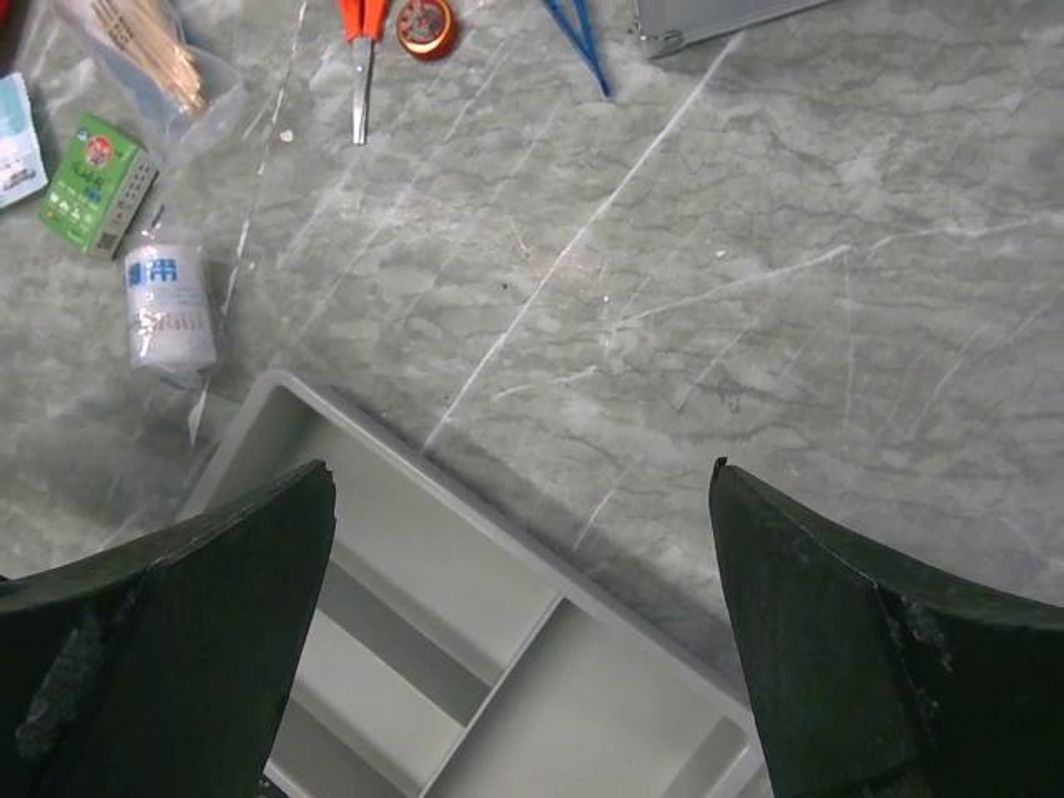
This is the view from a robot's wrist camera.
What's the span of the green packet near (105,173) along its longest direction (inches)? 2.2 inches
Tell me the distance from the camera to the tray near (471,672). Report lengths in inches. 11.0 inches
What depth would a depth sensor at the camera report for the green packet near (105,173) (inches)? 11.8 inches
